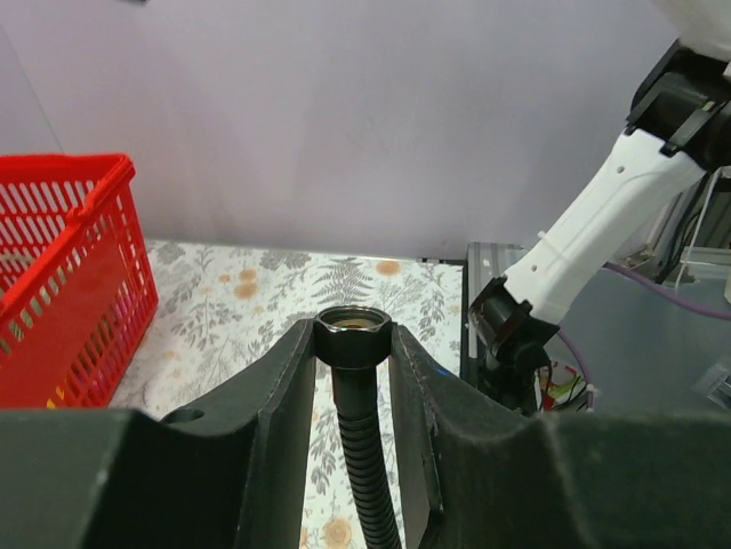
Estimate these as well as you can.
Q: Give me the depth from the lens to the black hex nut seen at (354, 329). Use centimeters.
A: The black hex nut seen at (354, 329) sits about 13.4 centimeters away.
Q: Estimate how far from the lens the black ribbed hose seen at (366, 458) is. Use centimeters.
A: Roughly 14.6 centimeters from the viewpoint.
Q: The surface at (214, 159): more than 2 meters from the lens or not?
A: No
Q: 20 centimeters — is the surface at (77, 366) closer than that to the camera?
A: No
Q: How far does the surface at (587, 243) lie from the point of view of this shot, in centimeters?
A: Somewhere near 41.1 centimeters.
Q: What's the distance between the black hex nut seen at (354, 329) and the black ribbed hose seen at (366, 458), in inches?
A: My estimate is 1.8 inches.
